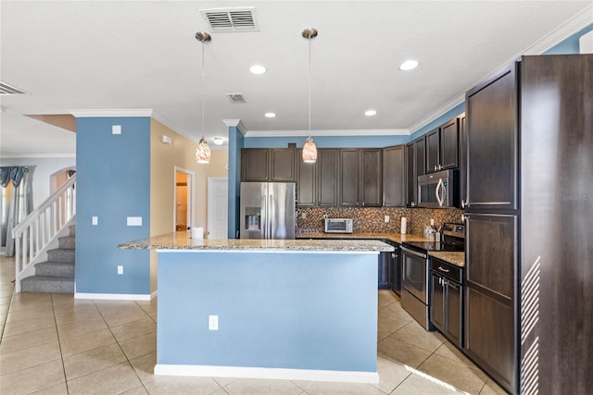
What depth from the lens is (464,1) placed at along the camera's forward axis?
6.10 feet

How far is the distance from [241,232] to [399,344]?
2.70 metres

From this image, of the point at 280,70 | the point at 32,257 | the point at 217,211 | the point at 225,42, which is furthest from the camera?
the point at 217,211

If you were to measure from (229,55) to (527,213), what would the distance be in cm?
266

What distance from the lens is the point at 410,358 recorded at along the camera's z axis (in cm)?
262

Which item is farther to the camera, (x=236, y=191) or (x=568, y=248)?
(x=236, y=191)

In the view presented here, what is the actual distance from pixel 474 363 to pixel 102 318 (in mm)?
4117

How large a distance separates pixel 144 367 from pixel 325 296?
1.73 m

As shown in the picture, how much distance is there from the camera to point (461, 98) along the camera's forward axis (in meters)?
3.44

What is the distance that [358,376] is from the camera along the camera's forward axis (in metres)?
2.24

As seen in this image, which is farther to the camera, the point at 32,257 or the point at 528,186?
the point at 32,257

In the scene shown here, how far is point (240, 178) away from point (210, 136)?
141cm

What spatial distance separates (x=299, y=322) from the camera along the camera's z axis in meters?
2.28

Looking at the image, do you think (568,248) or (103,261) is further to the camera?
(103,261)

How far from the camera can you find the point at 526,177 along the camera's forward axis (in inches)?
72.3

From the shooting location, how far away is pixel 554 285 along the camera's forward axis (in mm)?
1799

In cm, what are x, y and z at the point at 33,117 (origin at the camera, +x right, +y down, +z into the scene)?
(-431, -131, 455)

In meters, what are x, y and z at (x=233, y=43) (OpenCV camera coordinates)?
(-0.53, -1.31, 2.35)

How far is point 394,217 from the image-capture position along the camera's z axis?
16.8 feet

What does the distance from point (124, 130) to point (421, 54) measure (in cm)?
405

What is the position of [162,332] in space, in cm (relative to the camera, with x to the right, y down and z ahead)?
(-113, 114, 234)

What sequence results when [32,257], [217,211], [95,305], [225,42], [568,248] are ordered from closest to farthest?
[568,248] → [225,42] → [95,305] → [32,257] → [217,211]

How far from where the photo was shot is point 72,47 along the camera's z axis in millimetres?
2408
